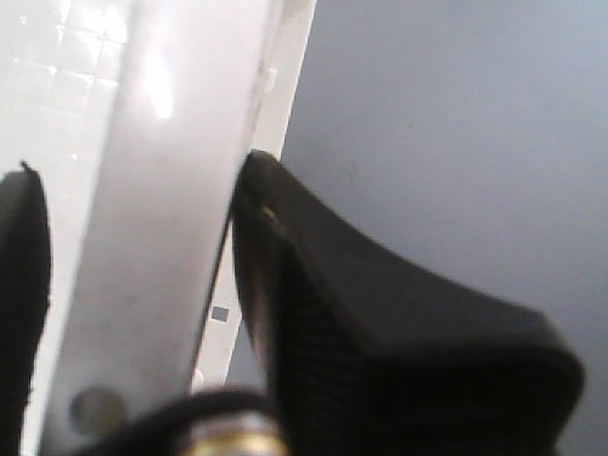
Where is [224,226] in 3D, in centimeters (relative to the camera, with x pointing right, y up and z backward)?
(-1.2, 0.0, -8.8)

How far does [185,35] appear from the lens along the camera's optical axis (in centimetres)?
8.6

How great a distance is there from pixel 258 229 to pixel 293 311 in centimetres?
2.3

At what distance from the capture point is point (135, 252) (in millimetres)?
82

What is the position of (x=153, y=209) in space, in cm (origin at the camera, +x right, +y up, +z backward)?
(-2.1, 0.3, -8.4)

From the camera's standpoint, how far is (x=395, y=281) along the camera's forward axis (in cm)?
7.6

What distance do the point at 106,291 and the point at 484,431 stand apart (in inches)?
1.95

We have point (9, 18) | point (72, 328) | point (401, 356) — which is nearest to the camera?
point (401, 356)

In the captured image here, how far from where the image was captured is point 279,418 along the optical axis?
0.282 ft

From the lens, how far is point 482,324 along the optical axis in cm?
6.2

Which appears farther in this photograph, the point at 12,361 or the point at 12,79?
the point at 12,79

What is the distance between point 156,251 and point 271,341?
0.028m

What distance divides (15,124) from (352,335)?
26.0cm

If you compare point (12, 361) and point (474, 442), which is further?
point (12, 361)

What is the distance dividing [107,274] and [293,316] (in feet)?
0.087

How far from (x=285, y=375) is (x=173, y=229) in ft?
0.096

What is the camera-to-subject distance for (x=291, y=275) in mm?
87

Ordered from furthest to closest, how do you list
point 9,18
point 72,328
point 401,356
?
1. point 9,18
2. point 72,328
3. point 401,356

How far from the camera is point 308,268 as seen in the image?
0.264ft

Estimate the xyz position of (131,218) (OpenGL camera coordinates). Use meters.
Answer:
(-0.024, 0.001, -0.083)

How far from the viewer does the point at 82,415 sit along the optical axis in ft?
0.241

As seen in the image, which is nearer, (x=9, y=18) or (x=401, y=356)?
(x=401, y=356)

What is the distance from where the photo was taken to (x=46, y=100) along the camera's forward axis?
0.902 ft
